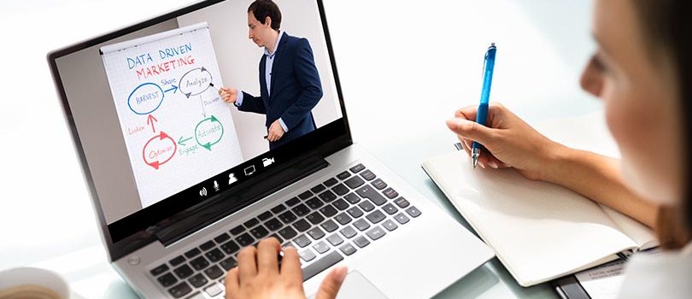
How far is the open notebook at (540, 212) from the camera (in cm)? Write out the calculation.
Edge pixels: (446, 198), (614, 142)
Actual size ≈ 20.3 cm
Apparent size = √((614 − 446)² + (198 − 142)²) = 177 px
Focal length ≈ 760 px
Depth = focal length × actual size / apparent size = 760 × 20.3 / 177 = 87.2 cm
